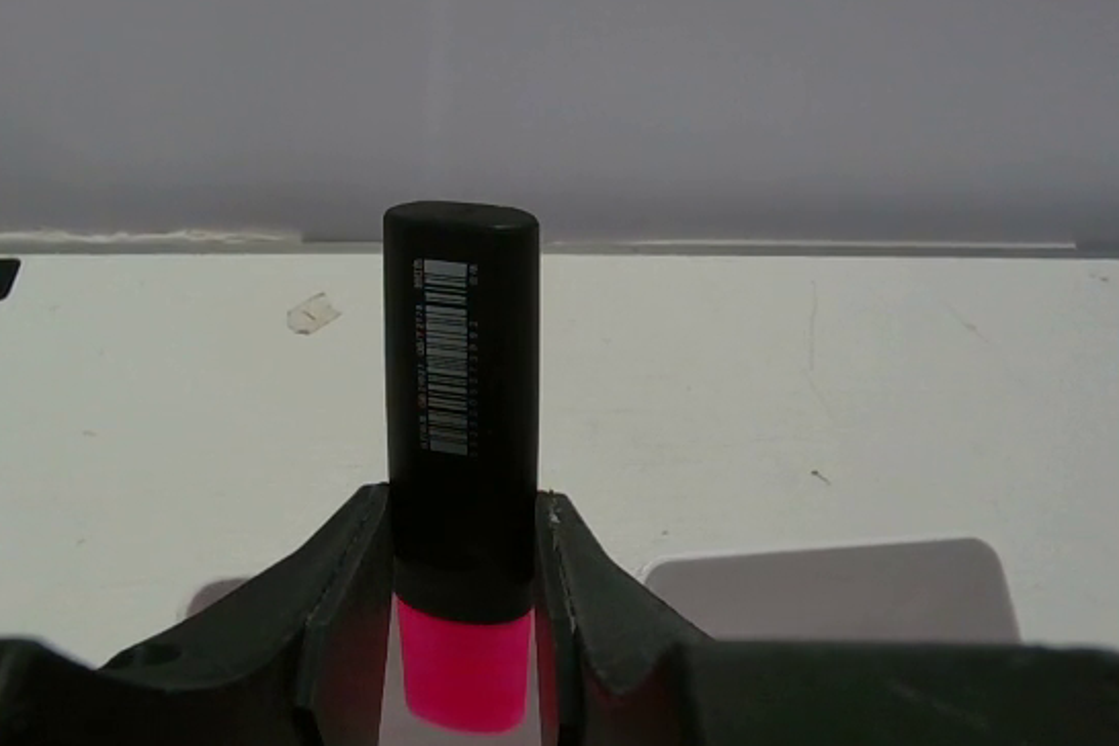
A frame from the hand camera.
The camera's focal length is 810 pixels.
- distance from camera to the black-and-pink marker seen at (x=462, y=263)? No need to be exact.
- In this image, the depth of the black-and-pink marker seen at (x=462, y=263) is roughly 12 centimeters.
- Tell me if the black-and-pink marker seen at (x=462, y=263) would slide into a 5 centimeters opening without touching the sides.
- Yes
